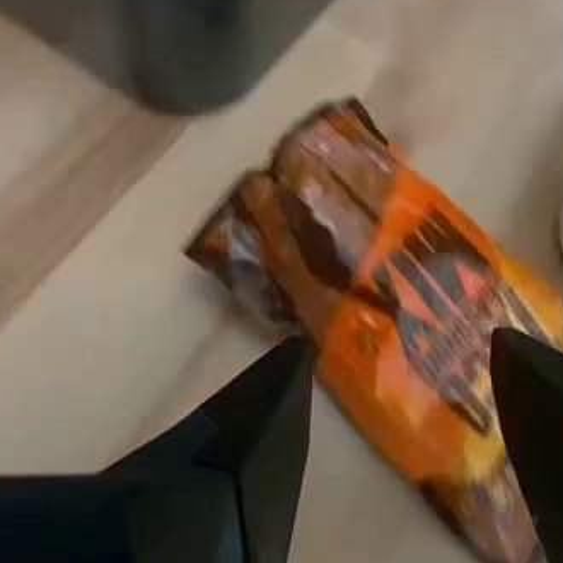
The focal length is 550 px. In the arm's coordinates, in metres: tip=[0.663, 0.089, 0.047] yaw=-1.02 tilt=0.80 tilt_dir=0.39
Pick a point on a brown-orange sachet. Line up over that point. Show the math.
Brown-orange sachet: at (418, 321)
Where the gripper would land: (370, 381)
Gap right in the picture ≈ 0.011 m
Gap up in the picture ≈ 0.013 m
Picture right, in the arm's axes = (cos(yaw), sin(yaw)) = (cos(-1.02), sin(-1.02)) = (0.523, -0.852)
Picture up, in the arm's axes = (-sin(yaw), cos(yaw)) = (0.852, 0.523)
Move = gap right × picture right + gap up × picture up = 0.011 × (0.523, -0.852) + 0.013 × (0.852, 0.523) = (0.017, -0.003) m
New position = tip + move = (0.663, 0.089) + (0.017, -0.003) = (0.680, 0.086) m
Length of the move = √(0.017² + (-0.003)²) = 0.017 m
Lined up already (within 0.02 m)? 0.017 < 0.02, so yes
